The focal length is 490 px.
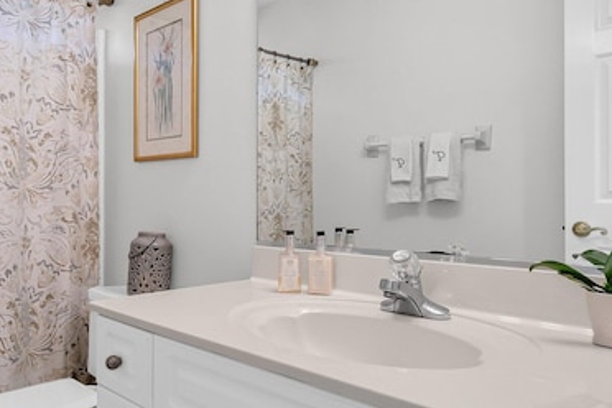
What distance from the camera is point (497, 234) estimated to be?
1145mm

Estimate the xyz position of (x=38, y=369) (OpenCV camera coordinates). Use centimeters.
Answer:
(-110, 68, 186)

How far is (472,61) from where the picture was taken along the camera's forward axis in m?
1.18

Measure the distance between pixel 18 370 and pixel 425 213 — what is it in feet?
5.47

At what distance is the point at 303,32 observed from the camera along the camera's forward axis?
148cm

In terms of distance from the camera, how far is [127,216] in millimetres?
2021

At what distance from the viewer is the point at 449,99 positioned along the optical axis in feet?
3.98

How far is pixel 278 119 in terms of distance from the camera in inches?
60.3

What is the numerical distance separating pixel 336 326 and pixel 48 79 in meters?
1.58

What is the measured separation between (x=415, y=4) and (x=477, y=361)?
856 mm

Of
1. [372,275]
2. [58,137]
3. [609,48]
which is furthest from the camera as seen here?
[58,137]

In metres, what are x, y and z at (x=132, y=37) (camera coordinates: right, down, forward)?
(-0.73, -0.69, 2.01)

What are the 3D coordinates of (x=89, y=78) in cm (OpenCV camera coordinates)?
(-94, -54, 205)

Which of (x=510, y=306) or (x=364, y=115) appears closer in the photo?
(x=510, y=306)

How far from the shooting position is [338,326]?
1121mm

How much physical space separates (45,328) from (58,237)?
38 centimetres

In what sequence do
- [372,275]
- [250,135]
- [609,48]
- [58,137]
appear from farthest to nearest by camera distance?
[58,137] > [250,135] > [372,275] > [609,48]

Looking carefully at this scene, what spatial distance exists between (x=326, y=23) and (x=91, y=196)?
124cm

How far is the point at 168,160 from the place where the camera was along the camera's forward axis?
1.83 meters

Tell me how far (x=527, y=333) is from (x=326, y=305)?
42cm

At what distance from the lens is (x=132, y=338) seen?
0.98 metres

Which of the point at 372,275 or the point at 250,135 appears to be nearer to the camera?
the point at 372,275

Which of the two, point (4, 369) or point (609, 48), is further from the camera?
point (4, 369)
